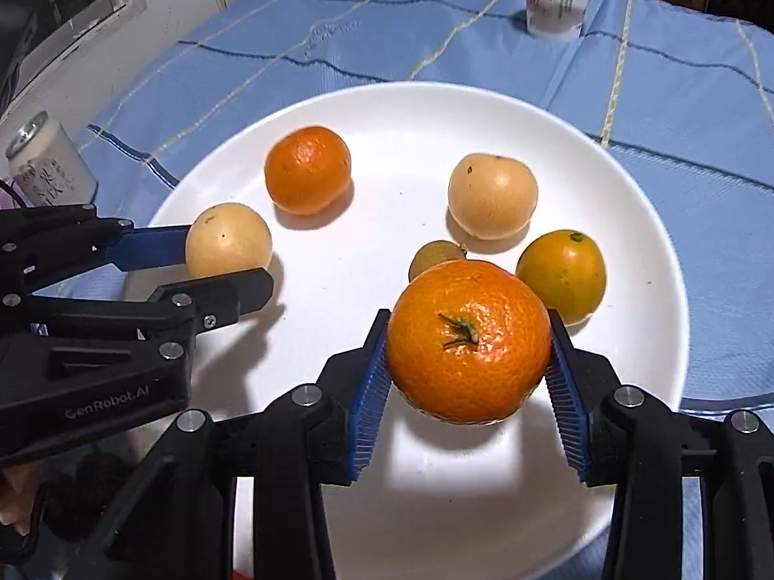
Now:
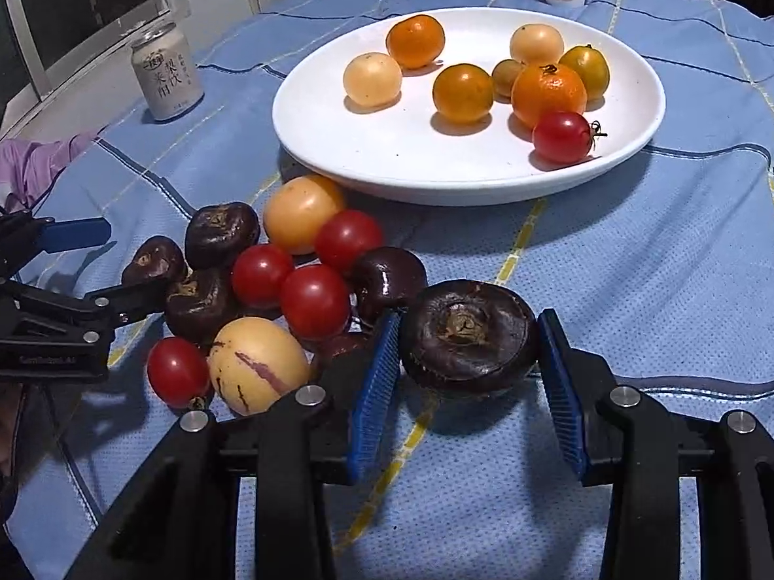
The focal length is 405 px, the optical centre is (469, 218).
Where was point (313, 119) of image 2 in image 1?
hidden
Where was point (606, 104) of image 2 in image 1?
[591, 320]
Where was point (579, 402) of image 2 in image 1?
on the gripper
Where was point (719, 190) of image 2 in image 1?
hidden
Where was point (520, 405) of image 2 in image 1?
out of view
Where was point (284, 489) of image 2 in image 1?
on the gripper
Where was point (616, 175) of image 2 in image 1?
hidden
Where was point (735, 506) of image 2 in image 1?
on the gripper
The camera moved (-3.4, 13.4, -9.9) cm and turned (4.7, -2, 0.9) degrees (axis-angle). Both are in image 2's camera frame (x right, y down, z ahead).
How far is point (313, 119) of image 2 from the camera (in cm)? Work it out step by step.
Same point in image 1: hidden, so can't triangulate
Depth by eye ≈ 24.6 cm
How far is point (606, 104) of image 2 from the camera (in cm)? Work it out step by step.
Same point in image 1: (591, 320)
Lens distortion: too large to triangulate
Depth by eye ≈ 25.7 cm
